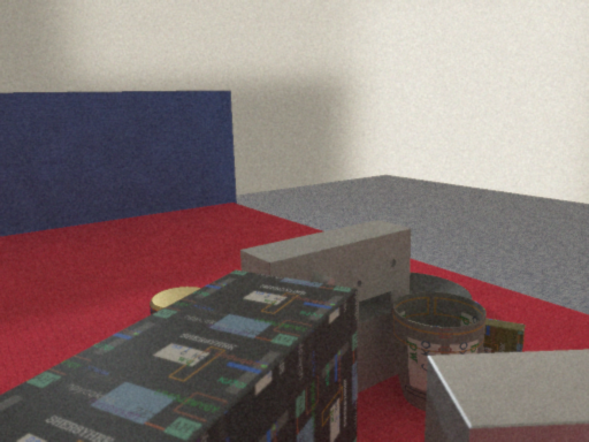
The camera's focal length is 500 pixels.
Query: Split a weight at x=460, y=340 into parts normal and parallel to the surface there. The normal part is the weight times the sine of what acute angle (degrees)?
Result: 1°.
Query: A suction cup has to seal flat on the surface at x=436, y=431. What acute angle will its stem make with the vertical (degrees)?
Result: 90°.
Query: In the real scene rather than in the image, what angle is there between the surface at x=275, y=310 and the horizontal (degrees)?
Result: 0°.
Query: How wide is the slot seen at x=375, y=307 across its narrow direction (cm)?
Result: 2.3 centimetres.
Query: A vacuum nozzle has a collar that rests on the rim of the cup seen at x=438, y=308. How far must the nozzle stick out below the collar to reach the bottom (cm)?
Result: 9.2 centimetres.
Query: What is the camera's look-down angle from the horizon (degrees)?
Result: 13°.
